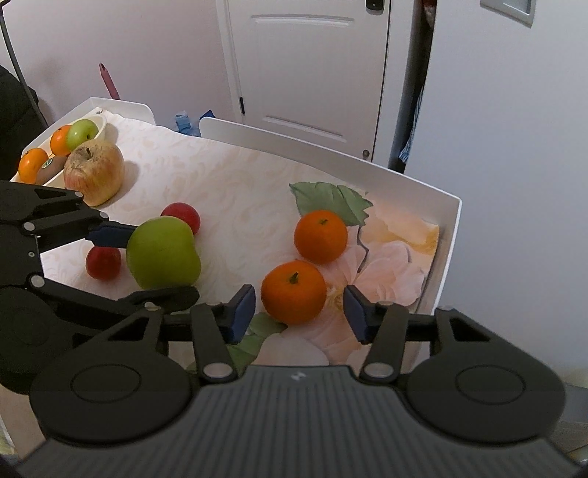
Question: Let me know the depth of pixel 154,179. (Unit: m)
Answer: About 0.263 m

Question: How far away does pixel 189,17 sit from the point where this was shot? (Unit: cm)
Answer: About 89.3 cm

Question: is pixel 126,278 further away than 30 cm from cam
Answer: Nope

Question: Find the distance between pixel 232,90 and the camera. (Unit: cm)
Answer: About 134.0 cm

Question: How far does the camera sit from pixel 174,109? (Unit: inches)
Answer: About 43.6 in

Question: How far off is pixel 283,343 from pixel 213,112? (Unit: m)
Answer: About 1.428 m

